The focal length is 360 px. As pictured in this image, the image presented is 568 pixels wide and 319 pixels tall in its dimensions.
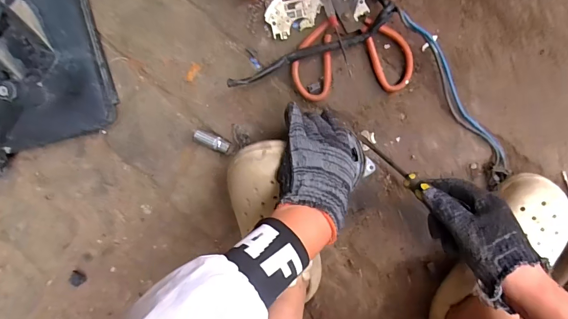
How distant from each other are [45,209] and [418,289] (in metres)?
0.584

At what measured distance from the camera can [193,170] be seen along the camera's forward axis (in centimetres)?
54.2

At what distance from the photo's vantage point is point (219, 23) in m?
0.520

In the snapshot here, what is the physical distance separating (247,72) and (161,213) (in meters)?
0.247

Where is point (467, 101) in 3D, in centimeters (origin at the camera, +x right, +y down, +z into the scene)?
(24.8, -7.8, 47.7)

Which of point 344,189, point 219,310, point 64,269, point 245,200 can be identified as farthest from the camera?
point 64,269

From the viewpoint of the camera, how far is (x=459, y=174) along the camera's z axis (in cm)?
48.7

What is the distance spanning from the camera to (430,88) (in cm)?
48.3

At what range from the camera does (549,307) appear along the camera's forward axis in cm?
28.1

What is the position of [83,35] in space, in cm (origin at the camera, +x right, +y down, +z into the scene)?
(-27.3, -16.9, 51.8)

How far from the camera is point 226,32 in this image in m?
0.519

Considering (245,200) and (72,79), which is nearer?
(245,200)

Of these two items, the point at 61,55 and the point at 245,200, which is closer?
the point at 245,200

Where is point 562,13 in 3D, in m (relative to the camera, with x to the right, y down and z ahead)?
(0.356, -0.186, 0.448)

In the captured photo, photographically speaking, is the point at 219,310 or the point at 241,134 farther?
the point at 241,134

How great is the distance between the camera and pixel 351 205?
51.0 cm

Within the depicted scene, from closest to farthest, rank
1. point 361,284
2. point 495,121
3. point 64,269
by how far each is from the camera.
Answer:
point 495,121, point 361,284, point 64,269

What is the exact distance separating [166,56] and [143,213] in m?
0.237

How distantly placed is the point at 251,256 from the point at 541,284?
9.73 inches

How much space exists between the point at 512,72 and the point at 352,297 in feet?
1.251

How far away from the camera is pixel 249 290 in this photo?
0.892ft

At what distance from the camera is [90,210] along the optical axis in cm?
56.9

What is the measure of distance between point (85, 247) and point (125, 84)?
0.266 meters
